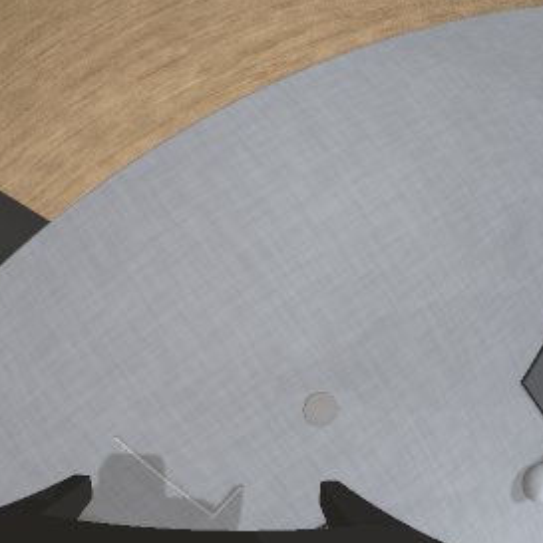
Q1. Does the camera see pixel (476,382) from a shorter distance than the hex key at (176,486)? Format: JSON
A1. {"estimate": false}

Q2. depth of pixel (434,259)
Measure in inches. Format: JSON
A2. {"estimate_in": 8.9}

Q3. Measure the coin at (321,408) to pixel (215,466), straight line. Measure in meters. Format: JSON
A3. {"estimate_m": 0.069}

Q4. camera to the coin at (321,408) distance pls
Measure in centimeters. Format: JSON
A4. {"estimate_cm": 20.2}

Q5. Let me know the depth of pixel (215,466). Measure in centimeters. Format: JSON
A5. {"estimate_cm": 19.2}

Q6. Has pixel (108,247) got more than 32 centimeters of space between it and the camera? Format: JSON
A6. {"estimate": false}

